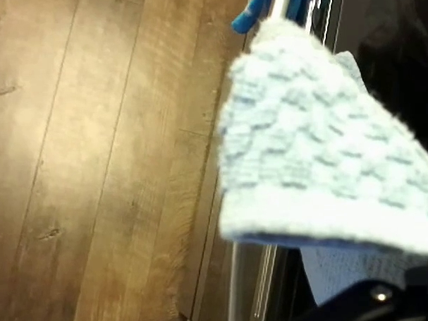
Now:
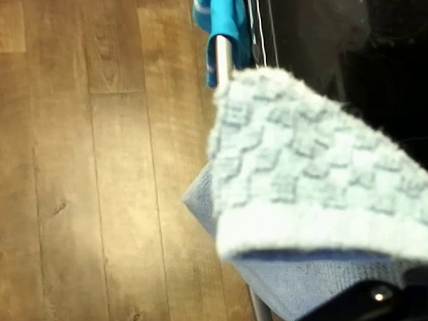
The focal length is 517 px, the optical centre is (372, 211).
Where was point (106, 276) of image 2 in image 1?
[36, 179]
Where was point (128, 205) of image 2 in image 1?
[85, 114]
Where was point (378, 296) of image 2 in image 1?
on the gripper
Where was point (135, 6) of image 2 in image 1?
out of view
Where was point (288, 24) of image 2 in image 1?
out of view
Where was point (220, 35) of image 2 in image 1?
out of view
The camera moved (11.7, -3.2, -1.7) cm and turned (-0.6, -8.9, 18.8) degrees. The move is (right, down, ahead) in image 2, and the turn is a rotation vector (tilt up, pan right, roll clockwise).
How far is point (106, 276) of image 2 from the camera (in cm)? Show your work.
Match in image 1: (36, 179)
Lens distortion: small
Corrected for the turn = (36, 179) rotated by (0.6, 8.9, -18.8) degrees = (145, 265)
Disparity in x = 145 - 106 = 39 px
Pixels from centre = 145 - 372 = -227 px
Depth = (focal length × move right - pixels from centre × move ahead) / disparity = (517 × 11.7 - (-227) × (-1.7)) / 39 = (6048.9 - 385.9) / 39 = 5663 / 39 = 145.2 cm
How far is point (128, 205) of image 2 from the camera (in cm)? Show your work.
Match in image 1: (85, 114)
Lens distortion: small
Corrected for the turn = (85, 114) rotated by (0.6, 8.9, -18.8) degrees = (166, 194)
Disparity in x = 166 - 128 = 38 px
Pixels from centre = 166 - 372 = -206 px
Depth = (focal length × move right - pixels from centre × move ahead) / disparity = (517 × 11.7 - (-206) × (-1.7)) / 38 = (6048.9 - 350.2) / 38 = 5698.7 / 38 = 150.0 cm
